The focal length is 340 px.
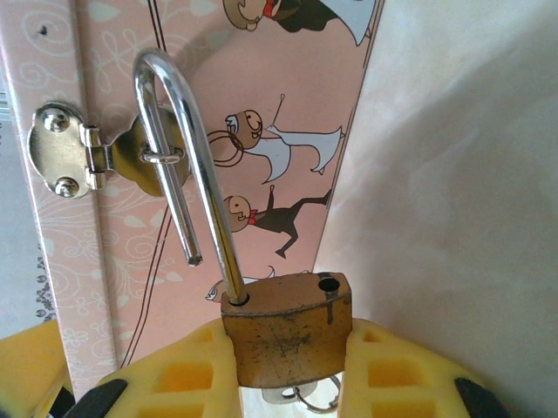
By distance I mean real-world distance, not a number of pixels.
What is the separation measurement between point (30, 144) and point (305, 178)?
2.81 inches

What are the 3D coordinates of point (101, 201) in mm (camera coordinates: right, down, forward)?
(-46, -3, 88)

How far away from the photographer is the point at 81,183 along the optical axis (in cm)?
8.3

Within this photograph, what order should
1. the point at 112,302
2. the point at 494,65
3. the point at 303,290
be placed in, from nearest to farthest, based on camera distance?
1. the point at 494,65
2. the point at 303,290
3. the point at 112,302

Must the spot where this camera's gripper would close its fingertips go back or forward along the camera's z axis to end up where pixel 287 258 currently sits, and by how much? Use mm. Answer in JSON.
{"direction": "forward", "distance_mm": 30}

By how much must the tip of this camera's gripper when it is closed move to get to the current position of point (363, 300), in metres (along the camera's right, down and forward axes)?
(0.024, -0.009, 0.009)

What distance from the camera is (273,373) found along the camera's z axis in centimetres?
6.6

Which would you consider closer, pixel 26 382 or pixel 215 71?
pixel 215 71

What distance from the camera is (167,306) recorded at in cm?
11.5

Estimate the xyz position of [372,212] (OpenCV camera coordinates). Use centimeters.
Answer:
(2.6, 0.0, 9.7)

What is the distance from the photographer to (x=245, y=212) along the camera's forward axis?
107 mm

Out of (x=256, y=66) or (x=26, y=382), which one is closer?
(x=256, y=66)

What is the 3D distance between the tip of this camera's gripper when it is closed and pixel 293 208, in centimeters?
4.2

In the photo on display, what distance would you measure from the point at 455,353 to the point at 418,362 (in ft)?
0.034

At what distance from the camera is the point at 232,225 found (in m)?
0.107

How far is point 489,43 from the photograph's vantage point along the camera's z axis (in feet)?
0.205

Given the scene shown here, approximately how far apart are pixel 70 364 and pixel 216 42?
110 millimetres

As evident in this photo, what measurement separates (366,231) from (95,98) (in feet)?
0.253

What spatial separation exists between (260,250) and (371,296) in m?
0.039

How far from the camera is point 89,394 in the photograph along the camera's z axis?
0.203 ft

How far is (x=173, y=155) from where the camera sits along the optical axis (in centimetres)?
8.0

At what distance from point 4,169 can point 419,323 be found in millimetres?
788

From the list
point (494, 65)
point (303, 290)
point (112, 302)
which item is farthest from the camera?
point (112, 302)

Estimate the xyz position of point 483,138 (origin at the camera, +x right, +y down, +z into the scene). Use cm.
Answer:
(3.9, -1.4, 6.5)

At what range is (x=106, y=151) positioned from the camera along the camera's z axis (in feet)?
0.260

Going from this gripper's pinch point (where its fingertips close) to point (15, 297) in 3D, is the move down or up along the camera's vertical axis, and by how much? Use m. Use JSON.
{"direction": "down", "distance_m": 0.112}
